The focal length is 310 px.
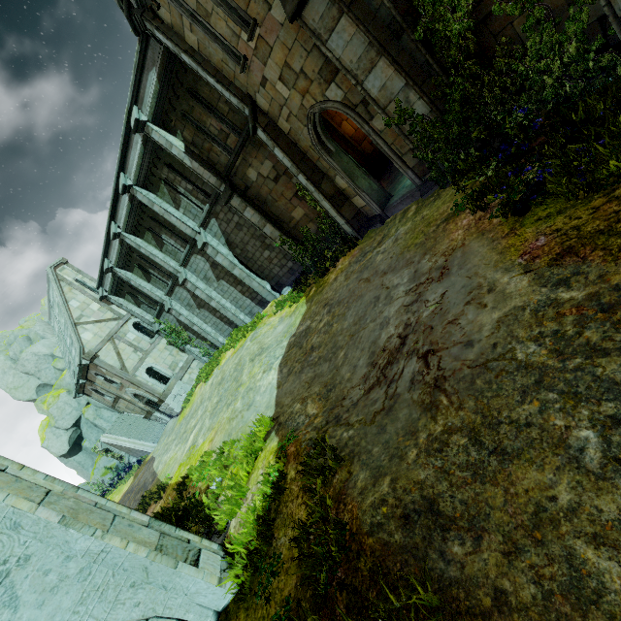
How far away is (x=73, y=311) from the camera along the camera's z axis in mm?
22000

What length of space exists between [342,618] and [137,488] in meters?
22.1

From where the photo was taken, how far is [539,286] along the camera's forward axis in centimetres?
381

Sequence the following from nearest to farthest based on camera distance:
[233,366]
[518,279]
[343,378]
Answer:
[518,279], [343,378], [233,366]

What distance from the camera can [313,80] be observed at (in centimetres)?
828

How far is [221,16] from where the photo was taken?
8.11m

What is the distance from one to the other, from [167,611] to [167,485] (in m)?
10.4

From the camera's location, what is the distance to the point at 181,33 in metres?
9.31

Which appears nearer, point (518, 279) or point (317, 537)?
point (317, 537)

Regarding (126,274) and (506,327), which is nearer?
(506,327)

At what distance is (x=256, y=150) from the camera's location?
12891 millimetres

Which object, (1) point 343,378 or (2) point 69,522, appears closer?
(2) point 69,522

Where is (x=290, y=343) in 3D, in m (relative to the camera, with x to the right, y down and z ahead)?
(-0.68, 1.11, 10.60)

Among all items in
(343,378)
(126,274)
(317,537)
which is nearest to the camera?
(317,537)

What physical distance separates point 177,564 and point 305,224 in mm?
12631

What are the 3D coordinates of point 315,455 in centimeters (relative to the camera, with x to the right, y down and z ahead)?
(8, 224, 479)

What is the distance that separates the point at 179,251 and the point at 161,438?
15191 mm

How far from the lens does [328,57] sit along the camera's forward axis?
7.80m

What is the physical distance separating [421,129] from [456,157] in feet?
3.78

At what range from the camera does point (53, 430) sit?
30.8 meters

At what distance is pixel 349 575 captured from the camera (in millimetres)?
3156

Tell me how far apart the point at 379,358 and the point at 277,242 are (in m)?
10.5

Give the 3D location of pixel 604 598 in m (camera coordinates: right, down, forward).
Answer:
(1.90, 1.86, 2.00)
